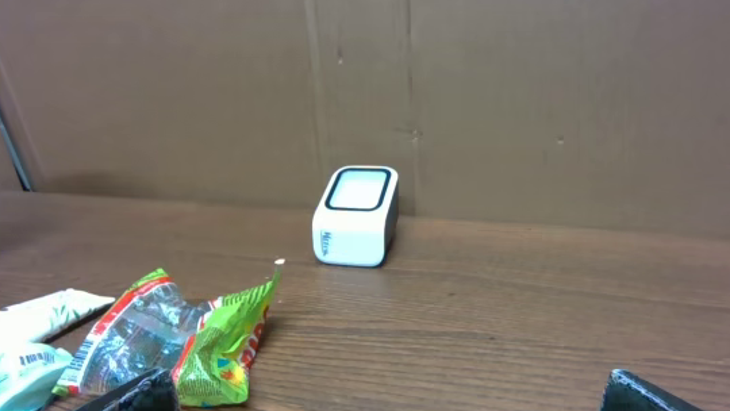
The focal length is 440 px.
Moving forward 30 cm along where it's aimed, does the hand stay short of the small barcode @ (41, 356)? Reply YES or NO.
Answer:
NO.
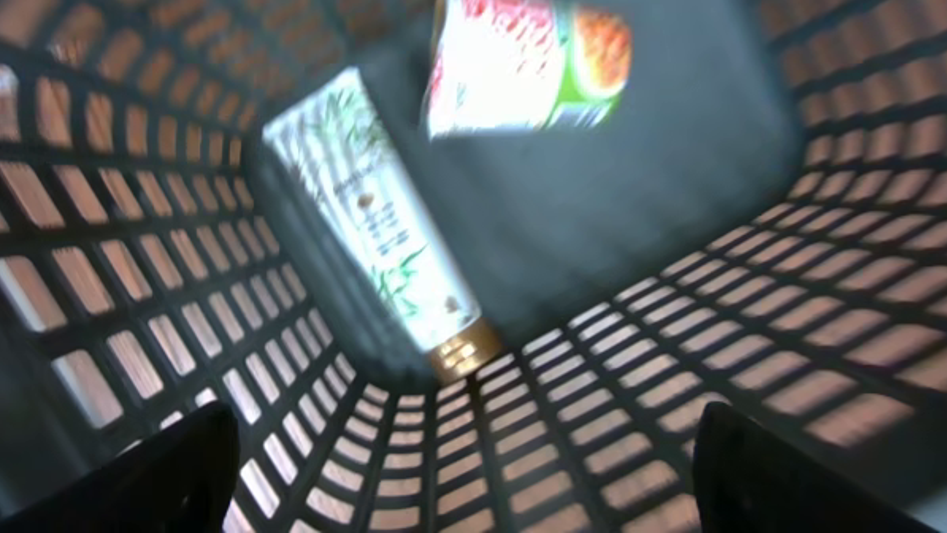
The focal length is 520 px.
Moving forward 14 cm along where it's aimed, does the hand stay short of the instant noodle cup? Reply YES or NO.
Answer:
YES.
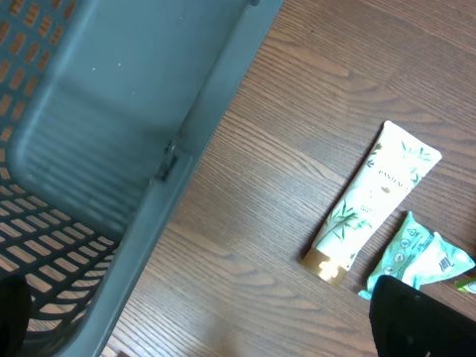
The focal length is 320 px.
Moving forward 10 cm along where it's aimed, does the hand stay short of the tube @ (403, 159)? Reply YES or NO.
Answer:
YES.
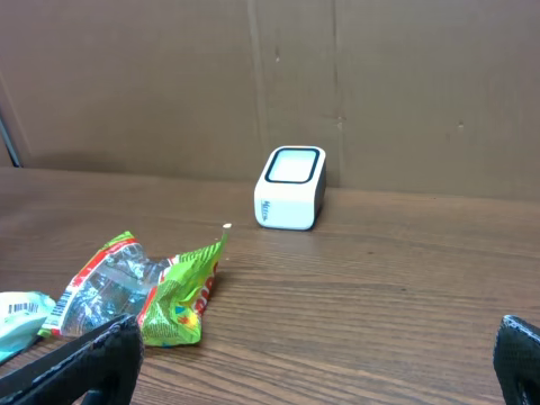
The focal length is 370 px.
Moving forward 30 cm along where it's aimed, does the hand stay short of the teal packet? Reply YES or NO.
Answer:
NO.
